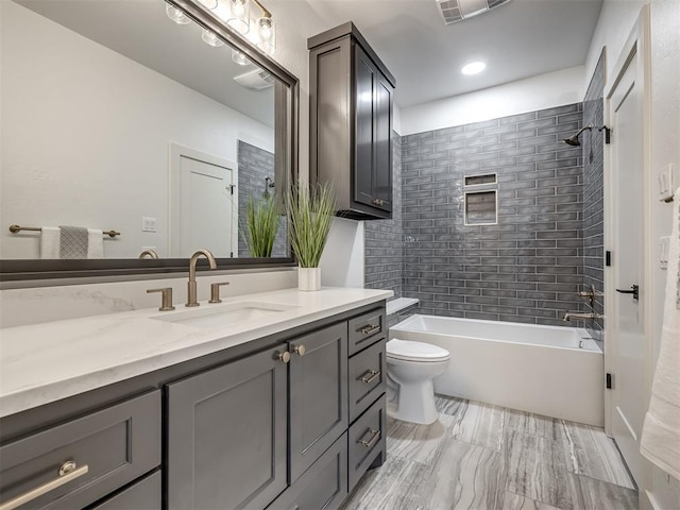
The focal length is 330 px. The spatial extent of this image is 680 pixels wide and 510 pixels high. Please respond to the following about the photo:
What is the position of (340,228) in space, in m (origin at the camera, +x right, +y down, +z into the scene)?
(0.00, -0.19, 2.43)

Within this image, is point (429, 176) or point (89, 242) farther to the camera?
point (429, 176)

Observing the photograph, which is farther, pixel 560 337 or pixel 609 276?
pixel 560 337

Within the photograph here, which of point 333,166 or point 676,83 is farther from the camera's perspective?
point 333,166

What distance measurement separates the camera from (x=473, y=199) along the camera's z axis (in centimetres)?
338

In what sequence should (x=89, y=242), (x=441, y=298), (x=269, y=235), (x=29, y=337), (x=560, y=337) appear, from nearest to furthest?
(x=29, y=337), (x=89, y=242), (x=269, y=235), (x=560, y=337), (x=441, y=298)

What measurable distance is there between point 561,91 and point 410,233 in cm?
188

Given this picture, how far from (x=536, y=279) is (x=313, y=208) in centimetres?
236

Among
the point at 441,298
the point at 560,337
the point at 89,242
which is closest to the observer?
the point at 89,242

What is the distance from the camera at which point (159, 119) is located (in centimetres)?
128

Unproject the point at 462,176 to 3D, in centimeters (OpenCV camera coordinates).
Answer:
(128, -82, 340)

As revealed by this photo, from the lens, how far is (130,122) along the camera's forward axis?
1.17 meters

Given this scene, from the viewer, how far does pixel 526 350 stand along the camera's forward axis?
2.41 metres

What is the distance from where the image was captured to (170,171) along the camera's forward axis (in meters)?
1.31

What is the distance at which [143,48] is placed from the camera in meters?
1.23

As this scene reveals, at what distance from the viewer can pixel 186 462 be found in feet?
2.39

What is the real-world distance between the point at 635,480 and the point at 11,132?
9.29ft

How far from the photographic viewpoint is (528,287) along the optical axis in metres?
3.10

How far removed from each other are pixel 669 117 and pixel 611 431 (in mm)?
1890

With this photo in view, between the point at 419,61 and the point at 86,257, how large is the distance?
2841 mm

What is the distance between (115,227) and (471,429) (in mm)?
2301

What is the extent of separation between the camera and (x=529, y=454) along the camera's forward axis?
1.87 metres

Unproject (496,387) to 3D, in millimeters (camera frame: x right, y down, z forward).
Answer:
(1208, 1019, 2506)
